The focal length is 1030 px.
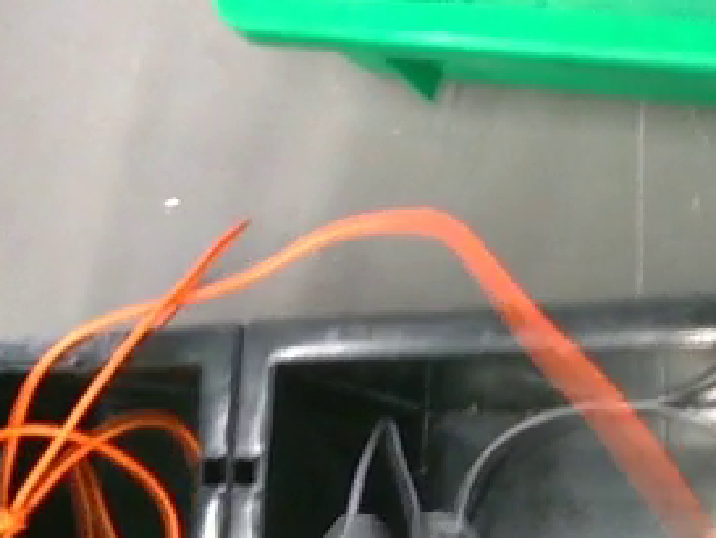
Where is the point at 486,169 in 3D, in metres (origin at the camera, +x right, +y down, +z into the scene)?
(0.039, -0.029, 0.311)

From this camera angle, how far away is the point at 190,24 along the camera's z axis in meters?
0.39

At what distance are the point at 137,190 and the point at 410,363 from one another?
0.18 meters

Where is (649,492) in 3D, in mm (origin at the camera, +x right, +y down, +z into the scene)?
(76, 58, 259)

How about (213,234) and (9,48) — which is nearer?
(213,234)

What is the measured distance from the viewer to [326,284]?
12.93 inches

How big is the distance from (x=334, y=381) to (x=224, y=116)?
0.15 metres

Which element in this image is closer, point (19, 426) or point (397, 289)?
point (19, 426)

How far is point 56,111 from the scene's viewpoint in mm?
408

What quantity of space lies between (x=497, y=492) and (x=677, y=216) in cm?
9.0

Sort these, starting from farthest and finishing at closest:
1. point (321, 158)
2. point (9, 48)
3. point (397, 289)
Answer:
point (9, 48)
point (321, 158)
point (397, 289)

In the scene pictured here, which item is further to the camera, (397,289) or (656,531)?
(397,289)

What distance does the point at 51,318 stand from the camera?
383 mm

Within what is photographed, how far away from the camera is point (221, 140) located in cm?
36.4

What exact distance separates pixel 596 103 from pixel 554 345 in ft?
0.38

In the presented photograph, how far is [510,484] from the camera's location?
0.28 m

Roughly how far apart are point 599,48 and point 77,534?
217 millimetres

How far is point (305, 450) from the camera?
0.24 metres

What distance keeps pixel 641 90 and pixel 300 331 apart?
11.7cm

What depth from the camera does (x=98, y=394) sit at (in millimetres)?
269

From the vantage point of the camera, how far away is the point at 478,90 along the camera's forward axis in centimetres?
31.9

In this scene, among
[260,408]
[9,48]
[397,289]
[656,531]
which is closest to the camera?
[260,408]

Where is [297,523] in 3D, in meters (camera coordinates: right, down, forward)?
(-0.014, 0.059, 0.237)
